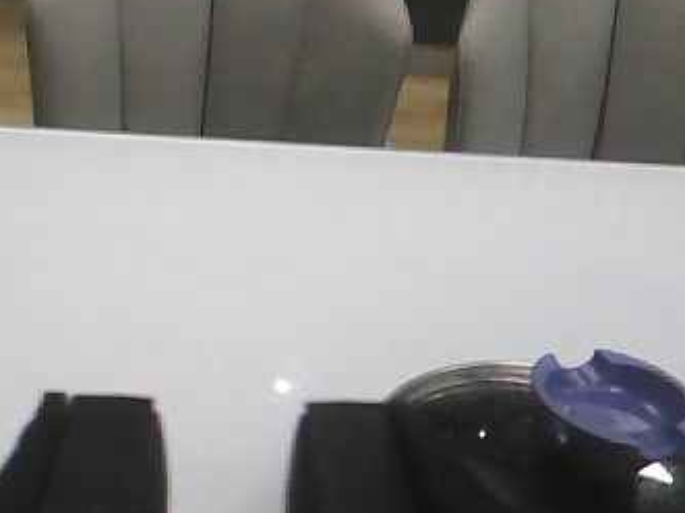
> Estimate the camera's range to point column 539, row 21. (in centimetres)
132.9 centimetres
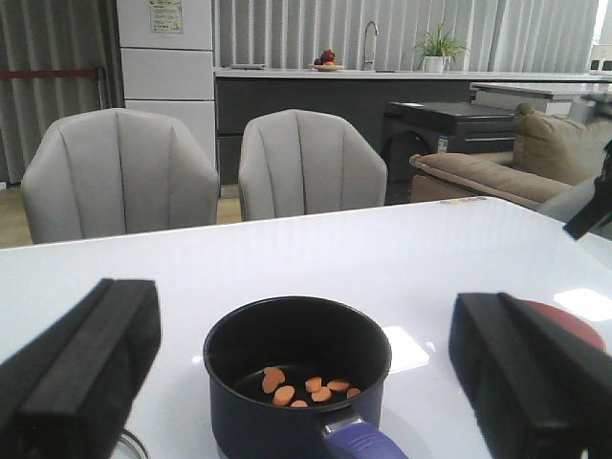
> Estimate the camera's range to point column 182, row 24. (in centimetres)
287.8 centimetres
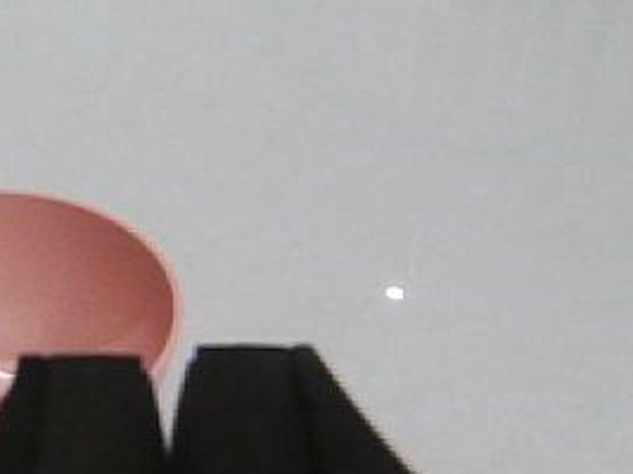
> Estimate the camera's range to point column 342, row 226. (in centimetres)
53.5 centimetres
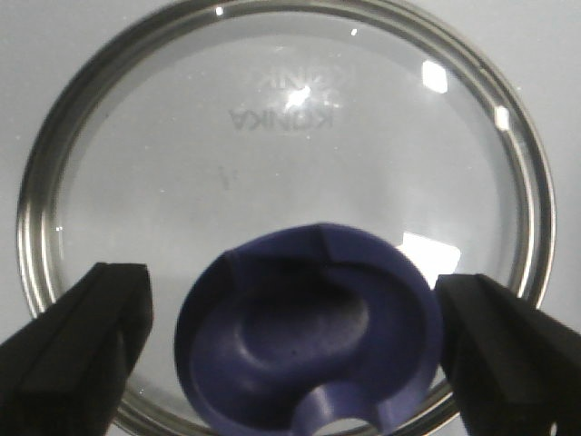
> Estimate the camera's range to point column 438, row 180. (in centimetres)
15.7 centimetres
